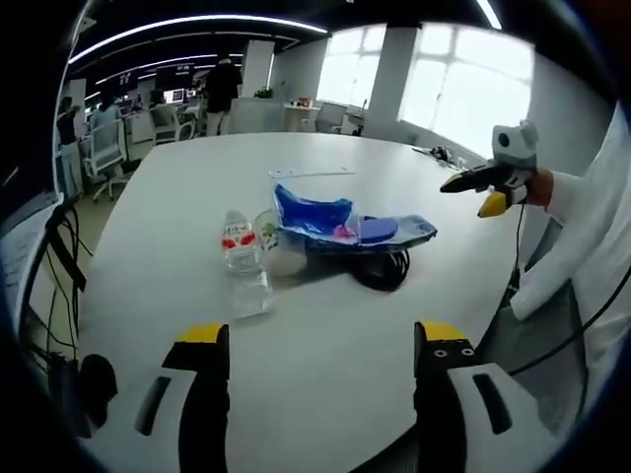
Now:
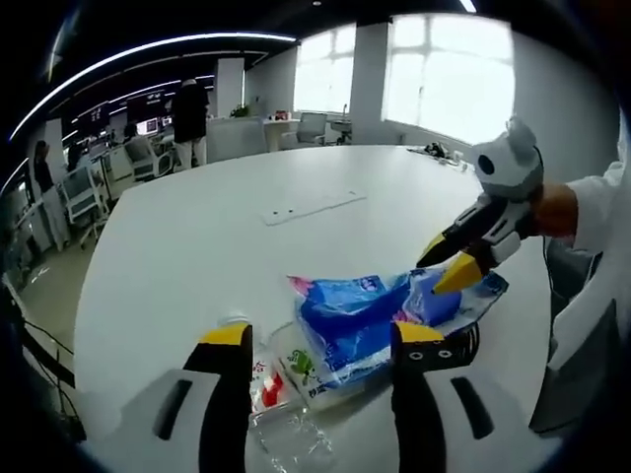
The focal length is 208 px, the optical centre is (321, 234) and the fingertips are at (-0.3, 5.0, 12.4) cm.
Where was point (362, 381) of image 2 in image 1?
[303, 245]
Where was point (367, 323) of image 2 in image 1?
[315, 219]
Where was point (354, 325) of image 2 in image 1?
[305, 215]
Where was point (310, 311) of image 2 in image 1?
[280, 193]
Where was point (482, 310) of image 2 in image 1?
[407, 240]
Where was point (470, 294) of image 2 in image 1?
[403, 230]
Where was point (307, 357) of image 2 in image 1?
[273, 227]
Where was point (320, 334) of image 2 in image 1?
[282, 207]
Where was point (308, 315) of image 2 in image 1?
[278, 195]
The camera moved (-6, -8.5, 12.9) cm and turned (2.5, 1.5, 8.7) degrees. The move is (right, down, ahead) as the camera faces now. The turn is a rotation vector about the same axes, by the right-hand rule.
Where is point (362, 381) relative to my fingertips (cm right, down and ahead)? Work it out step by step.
In image 1: (303, 245)
Lens distortion: too large to triangulate
Depth by eye ≈ 13.1 cm
Right of the camera ≈ 3.2 cm
Down from the camera ≈ 11.6 cm
Offset = (right, down, depth) − fingertips = (3.2, 11.6, 13.1) − (-0.3, 5.0, 12.4) = (3.5, 6.6, 0.7) cm
Between the fingers? no
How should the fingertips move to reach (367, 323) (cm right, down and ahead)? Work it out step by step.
In image 1: (315, 219)
Lens distortion: too large to triangulate
Depth by eye ≈ 16.6 cm
Right of the camera ≈ 3.9 cm
Down from the camera ≈ 7.7 cm
Offset = (right, down, depth) − fingertips = (3.9, 7.7, 16.6) − (-0.3, 5.0, 12.4) = (4.2, 2.7, 4.2) cm
Between the fingers? no
